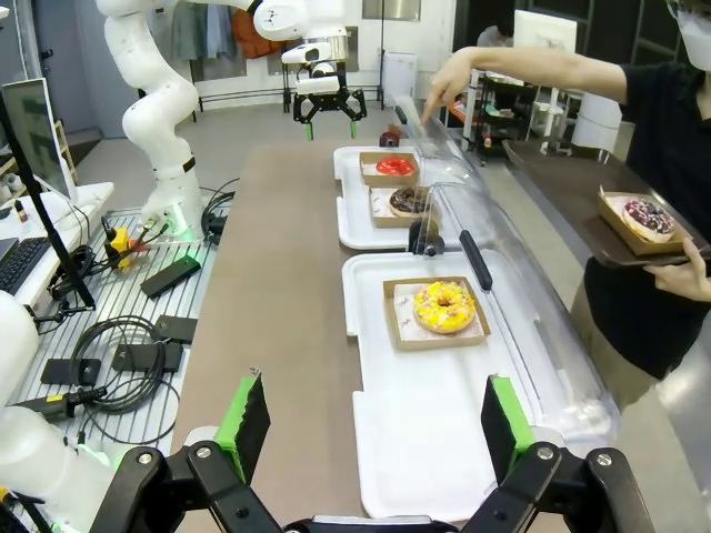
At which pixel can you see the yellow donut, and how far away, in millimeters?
[446, 305], 610 millimeters

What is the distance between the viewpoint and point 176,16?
2809 millimetres

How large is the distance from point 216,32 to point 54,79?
2023 mm

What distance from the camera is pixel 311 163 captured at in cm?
104.2

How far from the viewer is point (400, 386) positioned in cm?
52.5

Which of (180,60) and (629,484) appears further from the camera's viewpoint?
(180,60)

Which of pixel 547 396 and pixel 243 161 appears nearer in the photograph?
pixel 547 396

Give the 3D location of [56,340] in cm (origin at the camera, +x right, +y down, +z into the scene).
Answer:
(-69.0, 14.6, 73.5)

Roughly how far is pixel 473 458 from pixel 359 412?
15.3 centimetres

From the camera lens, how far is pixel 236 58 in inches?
134.22

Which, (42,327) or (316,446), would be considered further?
(42,327)

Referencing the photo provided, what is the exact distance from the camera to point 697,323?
0.523 m

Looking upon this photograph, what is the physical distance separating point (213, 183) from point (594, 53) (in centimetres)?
360.8

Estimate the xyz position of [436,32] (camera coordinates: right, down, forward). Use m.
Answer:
(0.798, -2.448, 3.466)

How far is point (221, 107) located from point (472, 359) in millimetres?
4005

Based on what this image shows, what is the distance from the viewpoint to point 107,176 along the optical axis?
296.9 centimetres

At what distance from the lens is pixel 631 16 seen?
103.67 inches

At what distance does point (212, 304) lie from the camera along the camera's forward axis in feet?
2.131

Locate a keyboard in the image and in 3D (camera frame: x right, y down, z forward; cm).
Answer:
[23,249], at (-93.6, -7.8, 85.4)
